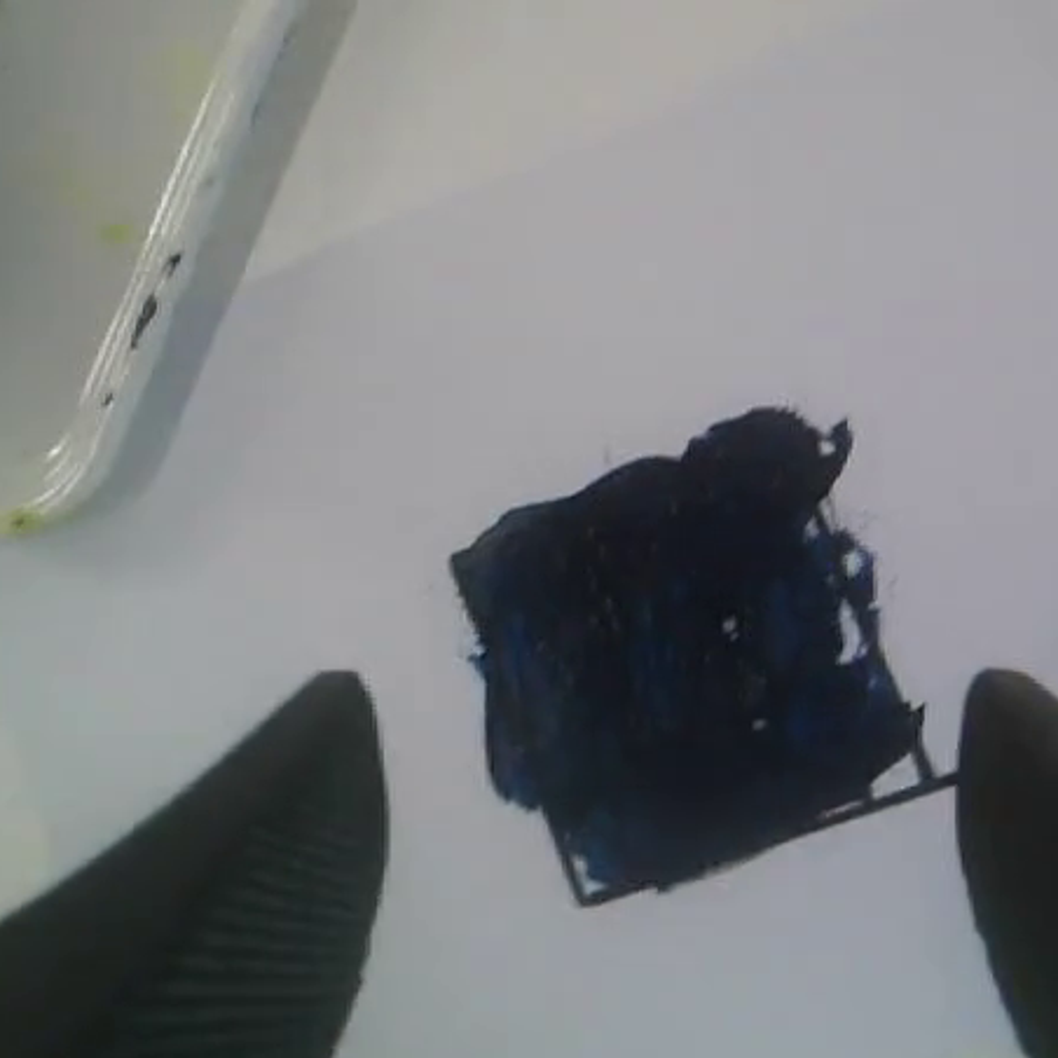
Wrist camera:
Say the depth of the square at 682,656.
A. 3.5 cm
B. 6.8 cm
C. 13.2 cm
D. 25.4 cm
D
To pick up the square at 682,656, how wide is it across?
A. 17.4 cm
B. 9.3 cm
B
